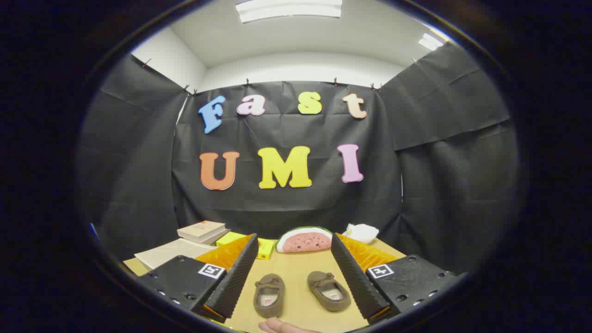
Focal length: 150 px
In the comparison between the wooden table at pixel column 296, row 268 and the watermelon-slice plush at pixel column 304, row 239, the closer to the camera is the wooden table.
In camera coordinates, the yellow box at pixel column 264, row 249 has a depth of 0.591 m.
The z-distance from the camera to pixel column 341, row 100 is 1.114 m.
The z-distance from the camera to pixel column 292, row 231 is 0.663 m.
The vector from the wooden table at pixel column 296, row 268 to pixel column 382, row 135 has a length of 1.126 m.
